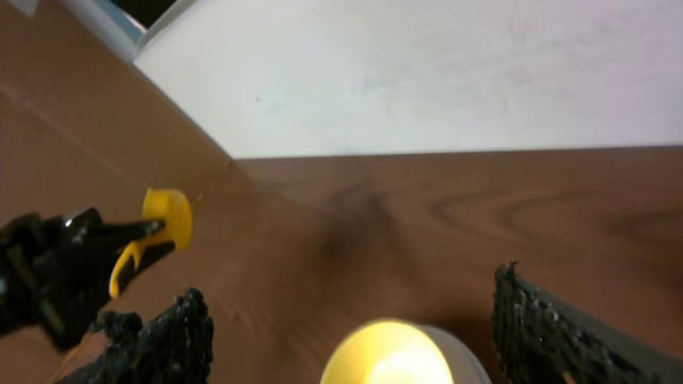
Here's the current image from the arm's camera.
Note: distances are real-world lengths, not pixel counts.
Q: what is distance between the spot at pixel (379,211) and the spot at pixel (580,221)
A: Straight line: 256 mm.
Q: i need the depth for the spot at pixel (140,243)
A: Approximately 288 mm.
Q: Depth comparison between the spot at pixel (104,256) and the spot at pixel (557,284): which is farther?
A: The spot at pixel (557,284).
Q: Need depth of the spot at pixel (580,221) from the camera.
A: Roughly 352 mm.
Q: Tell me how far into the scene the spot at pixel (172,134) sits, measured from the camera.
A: 906 mm.
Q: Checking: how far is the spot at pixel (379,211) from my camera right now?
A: Its depth is about 528 mm.
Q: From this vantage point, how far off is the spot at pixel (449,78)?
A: Looks like 411 mm.
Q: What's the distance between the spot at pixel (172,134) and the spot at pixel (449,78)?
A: Straight line: 754 mm.
